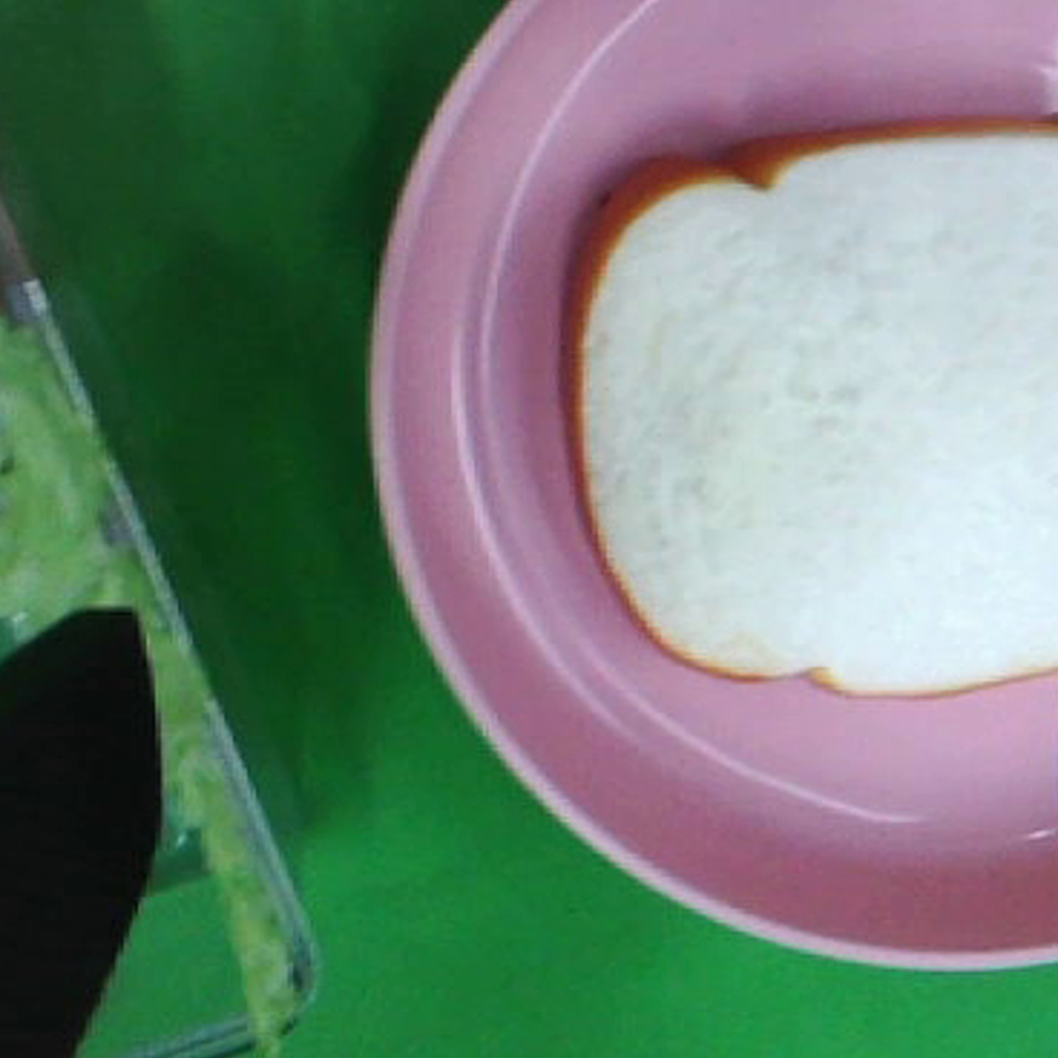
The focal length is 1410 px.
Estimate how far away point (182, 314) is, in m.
0.253
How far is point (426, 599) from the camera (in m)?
0.234
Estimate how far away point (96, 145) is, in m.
0.247
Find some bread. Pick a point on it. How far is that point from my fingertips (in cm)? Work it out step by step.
Where the fingertips would meet: at (608, 701), depth ≈ 12.1 cm
Bread: at (912, 389), depth ≈ 24.2 cm
Forward = object depth - fingertip depth = 24.2 - 12.1 = 12.1 cm
Right of the fingertips ≈ 5.2 cm
Down from the fingertips ≈ -2.1 cm
Total distance = sqrt(forward^2 + right^2 + down^2) = sqrt(12.1^2 + 5.2^2 + (-2.1)^2) = 13.3 cm
